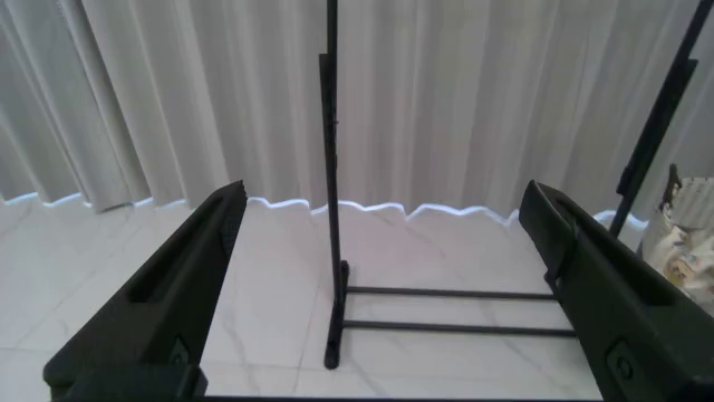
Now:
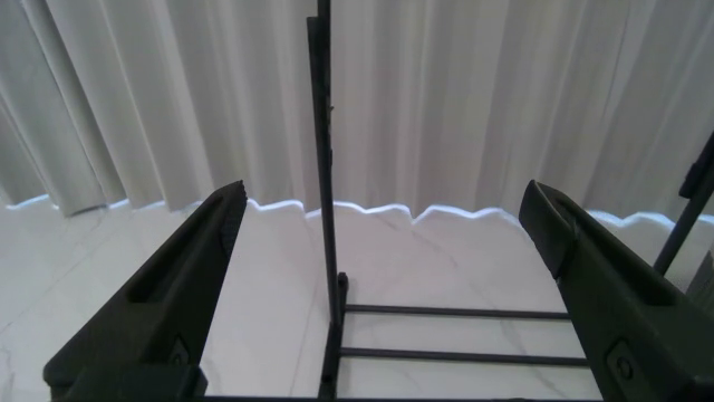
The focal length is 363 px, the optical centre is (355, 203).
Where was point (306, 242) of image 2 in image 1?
[312, 236]
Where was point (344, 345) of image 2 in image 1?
[346, 319]
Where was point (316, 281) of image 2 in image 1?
[321, 268]
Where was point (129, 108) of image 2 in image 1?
[157, 117]
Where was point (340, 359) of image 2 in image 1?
[343, 330]
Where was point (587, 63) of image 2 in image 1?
[556, 80]
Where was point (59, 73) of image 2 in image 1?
[97, 86]
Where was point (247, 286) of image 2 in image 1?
[261, 272]
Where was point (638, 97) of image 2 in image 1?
[601, 110]
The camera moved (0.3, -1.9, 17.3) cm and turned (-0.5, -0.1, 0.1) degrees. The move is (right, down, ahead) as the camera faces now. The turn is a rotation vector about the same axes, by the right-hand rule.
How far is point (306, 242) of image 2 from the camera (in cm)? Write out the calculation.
In image 1: (312, 236)
Lens distortion: small
With the camera's turn undone = (312, 236) rotated by (0.5, 0.1, -0.1) degrees = (313, 233)
Shift in y = 233 - 242 = -9 px, too small to triangulate
Depth by eye ≈ 128.0 cm
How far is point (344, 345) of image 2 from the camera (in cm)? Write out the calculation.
In image 1: (346, 319)
Lens distortion: small
With the camera's turn undone = (346, 319) rotated by (0.5, 0.1, -0.1) degrees = (347, 316)
Shift in y = 316 - 345 = -29 px
Pixels from centre = 316 - 203 = 113 px
Depth = (focal length × move down - pixels from centre × move ahead) / shift = (363 × (-1.9) - 113 × 17.3) / (-29) = (-689.7 - 1954.9) / (-29) = -2644.6 / (-29) = 91.2 cm
